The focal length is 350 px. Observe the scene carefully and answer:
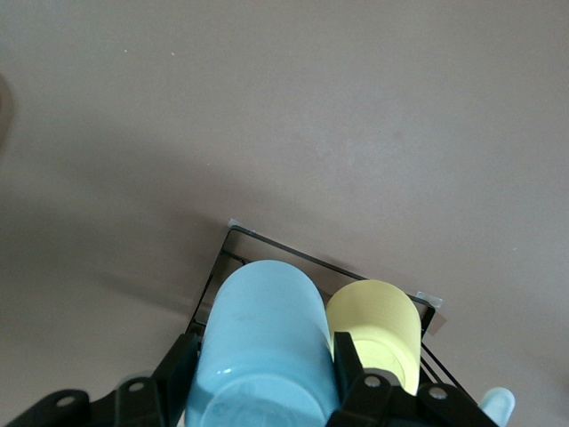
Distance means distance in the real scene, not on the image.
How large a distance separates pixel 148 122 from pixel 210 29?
9.8cm

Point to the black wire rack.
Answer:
[267, 242]

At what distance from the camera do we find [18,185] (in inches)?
12.34

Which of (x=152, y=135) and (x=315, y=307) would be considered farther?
(x=152, y=135)

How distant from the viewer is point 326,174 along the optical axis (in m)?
0.335

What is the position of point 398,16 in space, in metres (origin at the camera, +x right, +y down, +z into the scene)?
(0.102, -0.184, 0.313)

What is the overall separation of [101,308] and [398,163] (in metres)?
0.328

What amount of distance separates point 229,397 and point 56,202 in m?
0.294

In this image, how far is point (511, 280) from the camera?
37.4cm

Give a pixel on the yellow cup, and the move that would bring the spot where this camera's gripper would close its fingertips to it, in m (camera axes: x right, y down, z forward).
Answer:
[377, 325], offset (0.068, 0.006, 0.054)

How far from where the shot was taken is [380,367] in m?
0.212

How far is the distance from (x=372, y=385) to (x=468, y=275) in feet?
1.011

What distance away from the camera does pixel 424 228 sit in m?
0.354

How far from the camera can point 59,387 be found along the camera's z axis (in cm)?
35.3

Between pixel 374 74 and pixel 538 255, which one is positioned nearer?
pixel 374 74

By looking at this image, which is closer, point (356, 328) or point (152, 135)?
point (356, 328)

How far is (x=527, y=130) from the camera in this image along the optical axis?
1.126 ft

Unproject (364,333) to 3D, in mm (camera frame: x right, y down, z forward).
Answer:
(48, 72, 215)

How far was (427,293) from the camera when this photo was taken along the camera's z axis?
1.209 ft

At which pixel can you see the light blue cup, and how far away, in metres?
(267, 347), 0.121 metres
